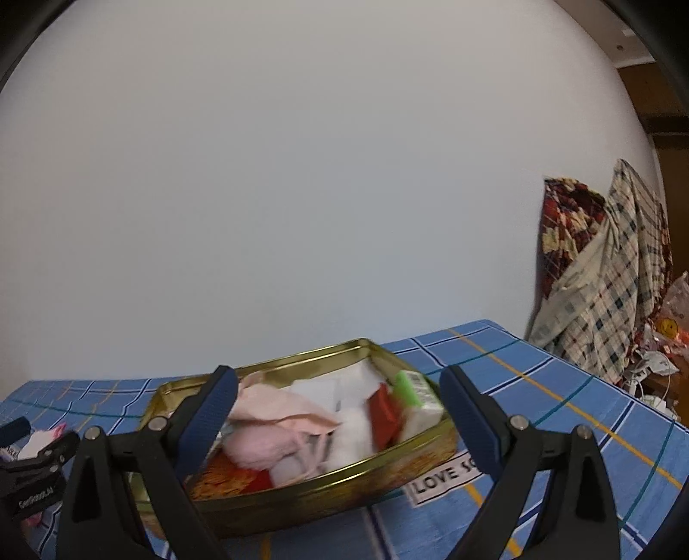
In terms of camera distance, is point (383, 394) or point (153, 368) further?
point (153, 368)

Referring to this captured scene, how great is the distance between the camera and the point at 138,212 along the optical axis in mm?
284

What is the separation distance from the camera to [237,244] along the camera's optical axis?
343 mm

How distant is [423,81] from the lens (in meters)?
0.333

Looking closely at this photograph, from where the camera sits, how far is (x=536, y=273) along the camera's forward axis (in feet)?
1.606

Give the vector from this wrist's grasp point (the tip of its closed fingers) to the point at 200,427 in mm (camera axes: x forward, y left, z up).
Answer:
(-57, 49, -9)

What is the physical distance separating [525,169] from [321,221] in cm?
46.5

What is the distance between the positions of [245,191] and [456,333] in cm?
40.7

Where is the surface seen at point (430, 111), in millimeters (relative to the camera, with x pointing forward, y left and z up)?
(352, -154, 306)

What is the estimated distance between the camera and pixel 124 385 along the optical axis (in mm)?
319

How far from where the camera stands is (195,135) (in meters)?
0.284

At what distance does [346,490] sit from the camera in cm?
12.8

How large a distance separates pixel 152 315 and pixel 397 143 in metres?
0.463

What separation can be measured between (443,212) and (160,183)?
43.9 centimetres

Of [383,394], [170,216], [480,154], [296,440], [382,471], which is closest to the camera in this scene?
[382,471]

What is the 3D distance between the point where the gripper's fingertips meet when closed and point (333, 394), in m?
0.164

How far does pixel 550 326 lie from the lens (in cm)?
43.7

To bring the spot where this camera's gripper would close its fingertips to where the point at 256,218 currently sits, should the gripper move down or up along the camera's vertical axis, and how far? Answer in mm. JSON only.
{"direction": "up", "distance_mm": 138}

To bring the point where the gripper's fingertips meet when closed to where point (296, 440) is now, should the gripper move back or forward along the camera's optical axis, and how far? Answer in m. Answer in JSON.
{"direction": "forward", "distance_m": 0.042}

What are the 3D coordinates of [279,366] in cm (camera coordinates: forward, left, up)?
(30.5, 7.3, -9.0)

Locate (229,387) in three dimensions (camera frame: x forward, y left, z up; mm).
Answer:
(98, 46, -40)

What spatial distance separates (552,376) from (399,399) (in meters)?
0.221

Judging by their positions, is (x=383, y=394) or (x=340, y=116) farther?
(x=340, y=116)

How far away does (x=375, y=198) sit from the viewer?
37.1cm

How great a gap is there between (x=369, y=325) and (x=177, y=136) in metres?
0.416

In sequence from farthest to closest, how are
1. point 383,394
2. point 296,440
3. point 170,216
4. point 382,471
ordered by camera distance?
point 170,216 > point 383,394 > point 296,440 > point 382,471
